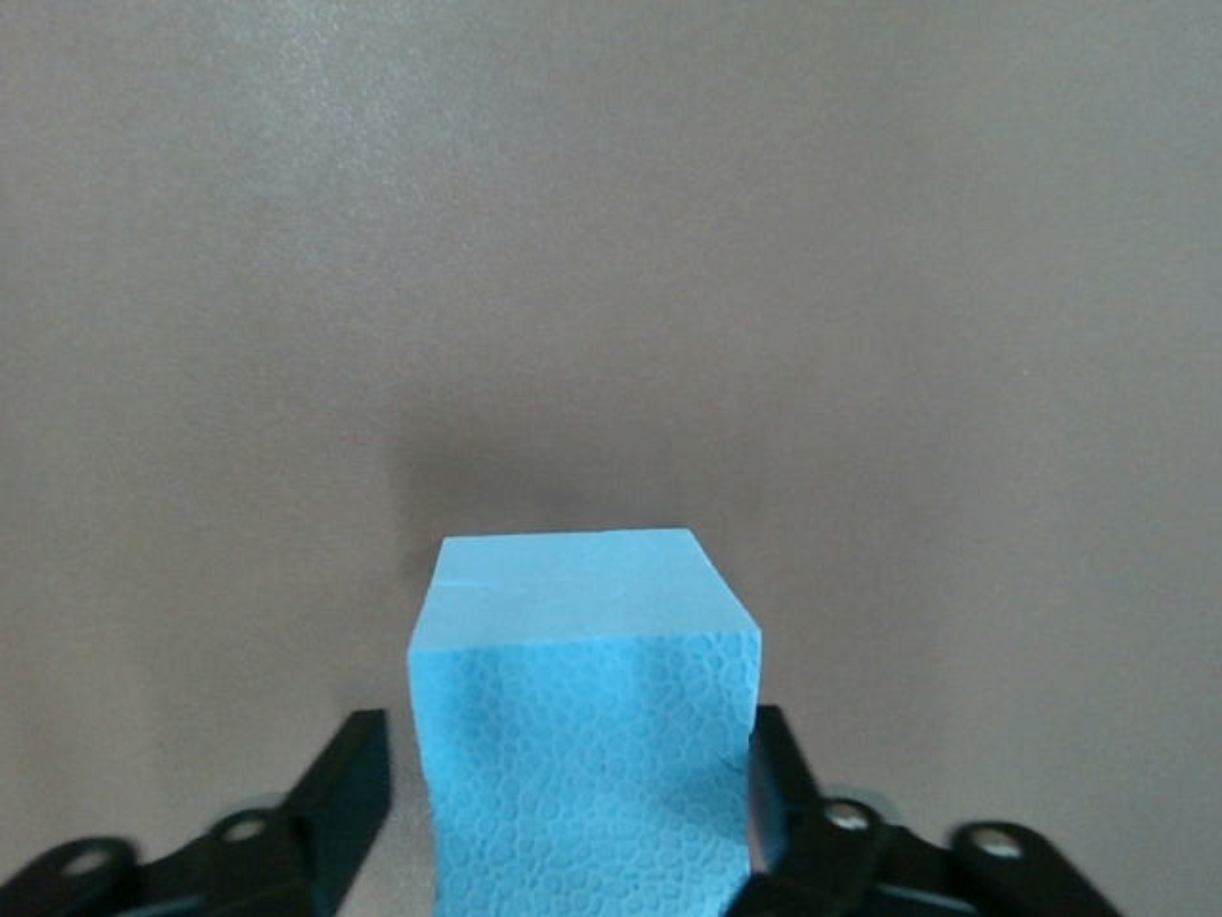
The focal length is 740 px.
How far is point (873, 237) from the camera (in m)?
0.172
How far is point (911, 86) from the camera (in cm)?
16.5
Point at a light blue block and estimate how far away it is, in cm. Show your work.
Position in the image: (583, 663)
Endpoints: (417, 723), (751, 723)
Apparent span = 751 − 417 = 334 px
Physical span ≈ 5.7 cm
Distance from the camera = focal length × physical span ÷ apparent span = 740 × 5.7 ÷ 334 = 12.6 cm
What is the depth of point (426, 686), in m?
0.121
